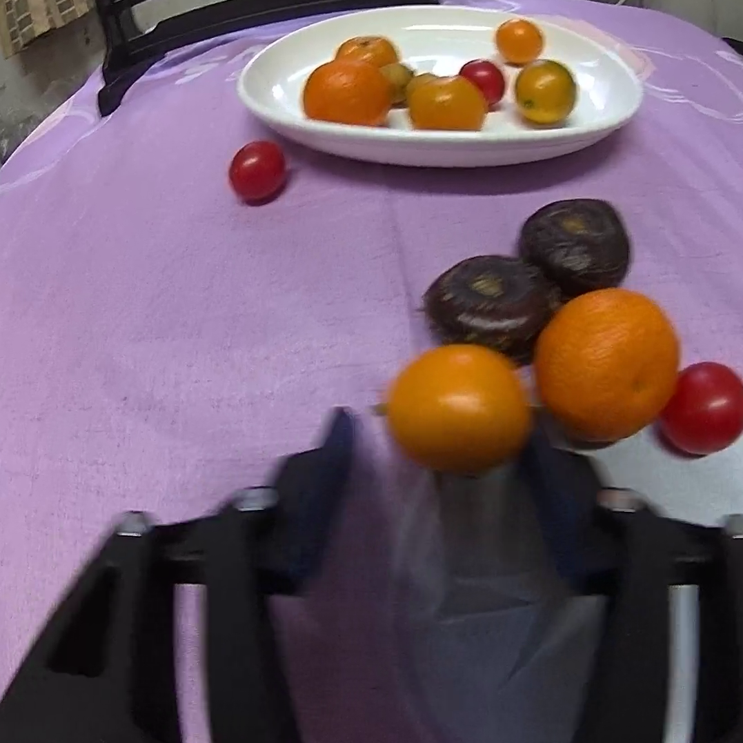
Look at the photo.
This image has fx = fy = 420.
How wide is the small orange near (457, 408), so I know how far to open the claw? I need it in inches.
The width of the small orange near (457, 408) is 1.4 in.

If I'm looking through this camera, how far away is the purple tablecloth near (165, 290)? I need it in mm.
The estimated depth of the purple tablecloth near (165, 290) from the camera is 154 mm.

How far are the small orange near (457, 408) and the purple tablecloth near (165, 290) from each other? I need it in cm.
Between the small orange near (457, 408) and the purple tablecloth near (165, 290), the distance is 13.6 cm.

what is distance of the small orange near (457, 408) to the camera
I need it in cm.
The small orange near (457, 408) sits 9.8 cm from the camera.

